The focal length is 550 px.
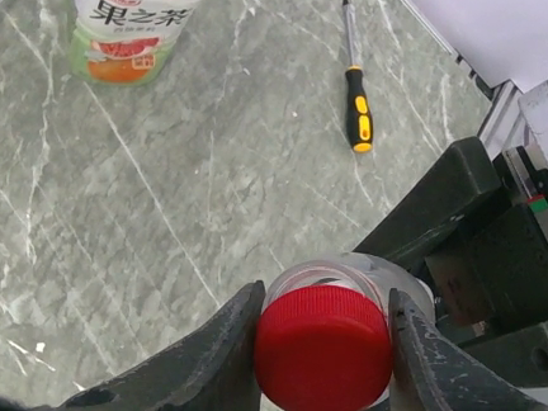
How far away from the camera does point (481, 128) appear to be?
0.74 m

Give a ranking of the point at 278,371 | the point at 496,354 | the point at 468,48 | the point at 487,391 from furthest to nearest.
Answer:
the point at 468,48
the point at 496,354
the point at 278,371
the point at 487,391

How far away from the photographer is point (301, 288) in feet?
0.41

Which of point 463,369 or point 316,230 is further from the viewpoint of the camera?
point 316,230

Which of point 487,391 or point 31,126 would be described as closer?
point 487,391

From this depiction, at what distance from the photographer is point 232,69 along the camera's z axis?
59.2 centimetres

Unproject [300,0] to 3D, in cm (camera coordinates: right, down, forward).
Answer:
(3.3, -23.9, 65.6)

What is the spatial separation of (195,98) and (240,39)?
91mm

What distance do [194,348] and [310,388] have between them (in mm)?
36

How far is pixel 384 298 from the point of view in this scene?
14.2cm

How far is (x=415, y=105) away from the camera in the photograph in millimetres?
697

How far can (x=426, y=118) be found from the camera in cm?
70.1

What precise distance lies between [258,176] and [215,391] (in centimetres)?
49.1

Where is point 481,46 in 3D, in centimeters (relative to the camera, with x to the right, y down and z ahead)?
(30.4, -23.4, 77.9)

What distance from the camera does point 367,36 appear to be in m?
0.69

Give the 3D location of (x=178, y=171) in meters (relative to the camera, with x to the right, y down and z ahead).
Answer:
(-0.088, -0.031, 0.539)

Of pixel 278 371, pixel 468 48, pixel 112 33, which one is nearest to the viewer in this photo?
pixel 278 371

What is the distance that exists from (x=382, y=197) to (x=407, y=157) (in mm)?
70

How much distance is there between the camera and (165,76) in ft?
1.83

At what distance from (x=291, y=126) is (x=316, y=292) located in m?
0.49

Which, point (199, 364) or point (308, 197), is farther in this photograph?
point (308, 197)

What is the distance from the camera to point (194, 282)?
1.702ft

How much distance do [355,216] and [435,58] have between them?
10.91 inches
